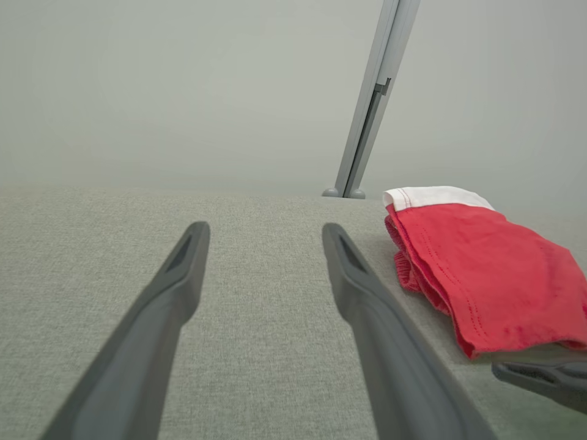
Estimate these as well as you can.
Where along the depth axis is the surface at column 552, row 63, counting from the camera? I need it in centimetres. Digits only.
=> 64.5
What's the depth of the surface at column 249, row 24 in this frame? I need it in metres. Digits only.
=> 0.524
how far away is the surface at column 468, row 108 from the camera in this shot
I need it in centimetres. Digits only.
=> 67.9
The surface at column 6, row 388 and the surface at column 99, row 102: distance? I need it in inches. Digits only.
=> 22.1
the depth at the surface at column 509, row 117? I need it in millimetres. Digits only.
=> 705
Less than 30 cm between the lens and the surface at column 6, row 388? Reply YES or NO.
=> YES
